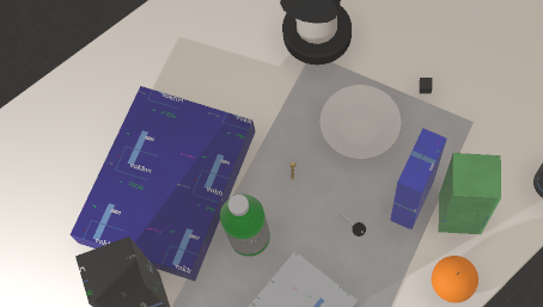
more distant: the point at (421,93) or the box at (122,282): point at (421,93)
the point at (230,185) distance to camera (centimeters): 142
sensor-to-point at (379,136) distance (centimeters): 145
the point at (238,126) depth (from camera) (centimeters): 143
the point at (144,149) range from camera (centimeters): 143
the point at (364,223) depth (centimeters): 140
